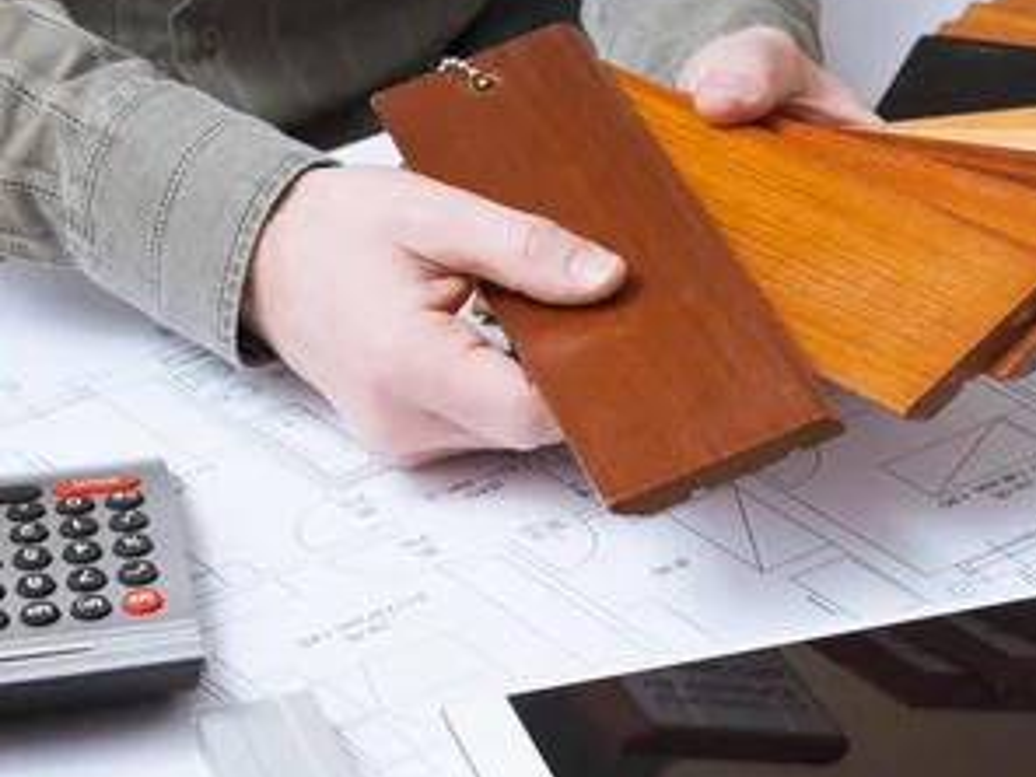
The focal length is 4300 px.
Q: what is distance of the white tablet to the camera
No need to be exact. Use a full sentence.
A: The camera sees the white tablet at a depth of 1.1 m.
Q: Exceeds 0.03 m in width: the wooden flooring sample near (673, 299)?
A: Yes
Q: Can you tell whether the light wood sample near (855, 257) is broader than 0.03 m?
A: Yes
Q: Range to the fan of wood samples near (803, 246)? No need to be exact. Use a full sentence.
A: The fan of wood samples near (803, 246) sits 1.2 m from the camera.
